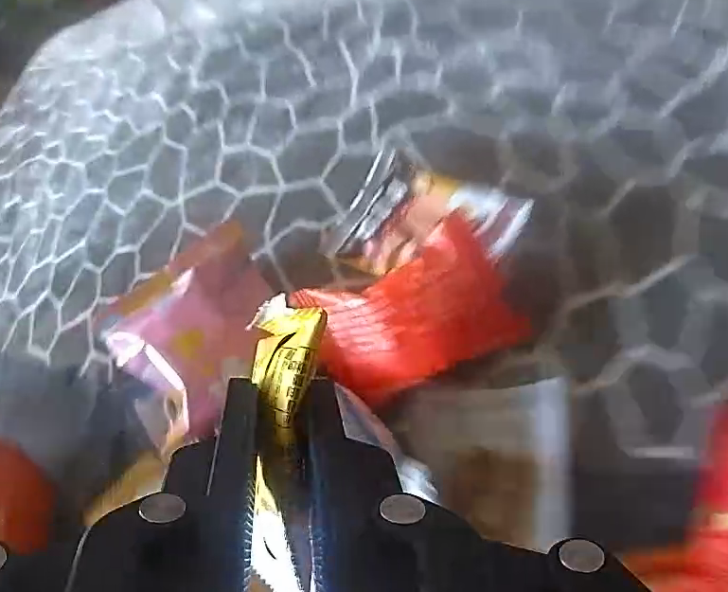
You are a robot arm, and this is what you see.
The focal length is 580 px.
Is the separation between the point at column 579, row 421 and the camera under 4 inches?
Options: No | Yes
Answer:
No
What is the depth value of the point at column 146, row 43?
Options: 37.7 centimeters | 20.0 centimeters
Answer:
37.7 centimeters
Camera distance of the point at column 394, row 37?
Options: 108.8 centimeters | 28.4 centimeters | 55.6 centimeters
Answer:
28.4 centimeters
